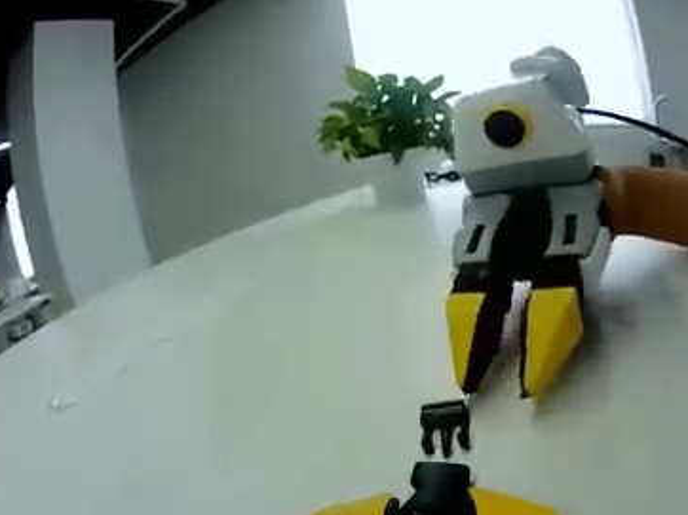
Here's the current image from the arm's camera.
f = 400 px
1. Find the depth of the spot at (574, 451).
Looks like 4.7 inches.
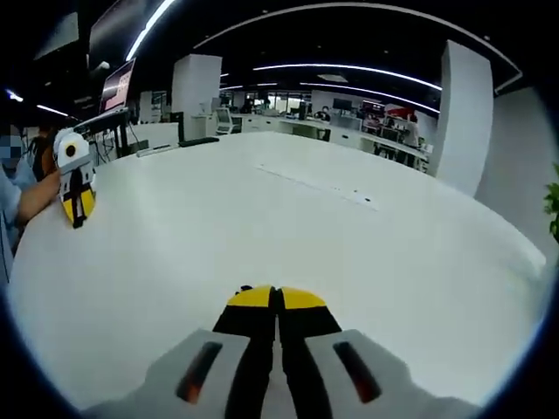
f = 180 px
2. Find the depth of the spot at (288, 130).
Looks like 102.1 inches.
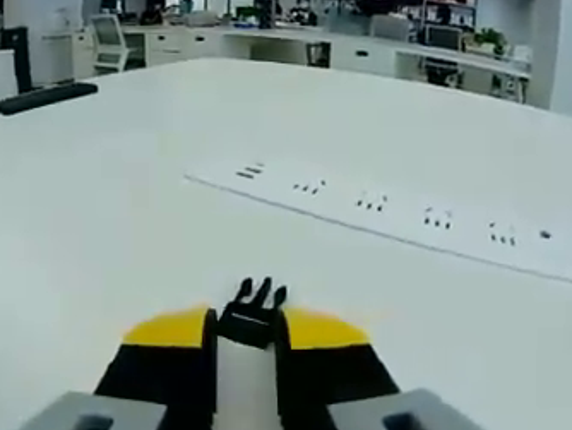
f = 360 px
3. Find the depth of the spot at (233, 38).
Looks like 96.5 inches.
